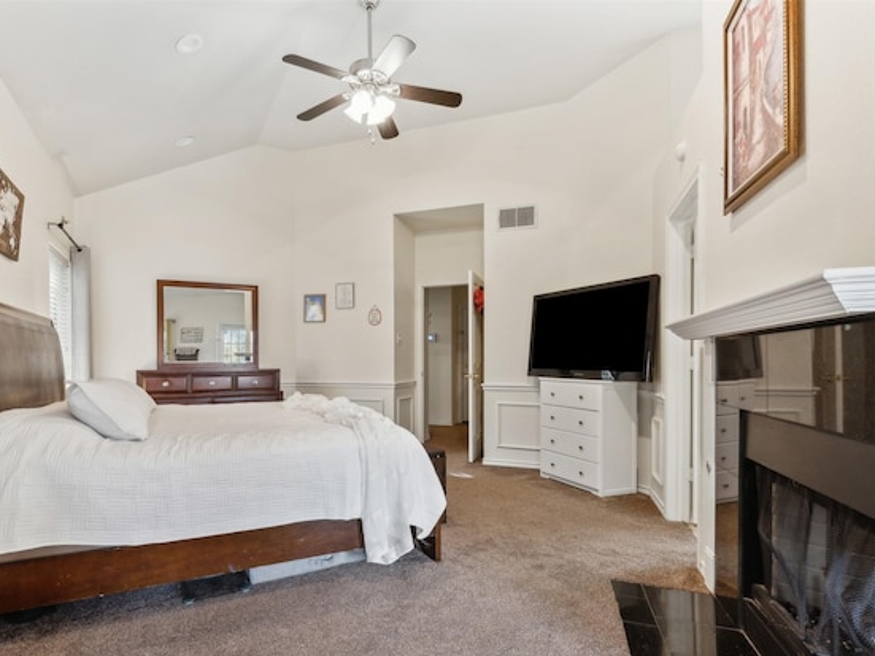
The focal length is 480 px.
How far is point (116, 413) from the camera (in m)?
2.039
